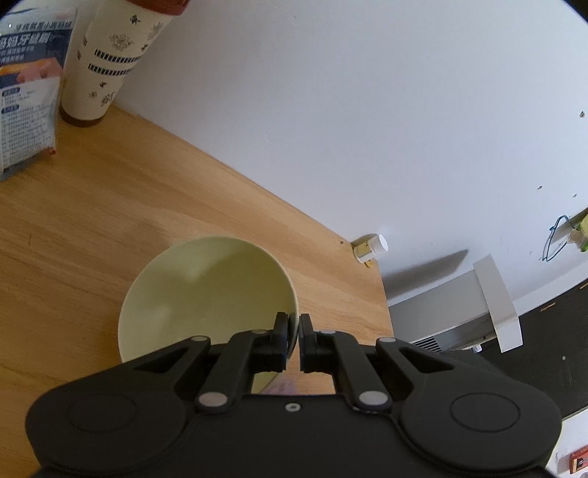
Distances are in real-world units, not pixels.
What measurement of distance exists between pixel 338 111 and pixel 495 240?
2.103ft

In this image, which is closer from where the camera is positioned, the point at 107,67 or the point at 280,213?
the point at 107,67

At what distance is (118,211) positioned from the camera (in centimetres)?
23.2

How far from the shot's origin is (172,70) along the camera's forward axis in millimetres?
255

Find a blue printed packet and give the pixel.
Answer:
(26, 88)

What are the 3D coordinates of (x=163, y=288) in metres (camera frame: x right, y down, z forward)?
(-0.083, 0.025, 0.163)

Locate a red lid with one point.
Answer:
(160,5)

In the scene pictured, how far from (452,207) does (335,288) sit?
12.37 inches

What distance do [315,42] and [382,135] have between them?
17.4 cm

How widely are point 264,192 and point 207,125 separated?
14.7cm

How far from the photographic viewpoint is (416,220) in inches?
21.62

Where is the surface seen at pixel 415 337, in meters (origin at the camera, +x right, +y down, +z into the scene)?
(0.314, 0.223, 0.630)

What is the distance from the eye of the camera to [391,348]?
0.083 m

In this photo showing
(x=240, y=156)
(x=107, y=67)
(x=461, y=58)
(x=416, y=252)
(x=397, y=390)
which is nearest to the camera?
(x=397, y=390)

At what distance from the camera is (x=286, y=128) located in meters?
0.353

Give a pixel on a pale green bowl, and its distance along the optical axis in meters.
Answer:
(206,298), 0.170 meters

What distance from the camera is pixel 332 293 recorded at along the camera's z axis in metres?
0.461

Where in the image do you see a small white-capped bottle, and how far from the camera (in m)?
(369, 248), 0.571 m

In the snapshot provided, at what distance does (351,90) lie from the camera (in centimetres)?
30.4

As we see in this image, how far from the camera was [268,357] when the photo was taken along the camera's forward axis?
0.091m

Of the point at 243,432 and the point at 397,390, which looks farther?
the point at 397,390
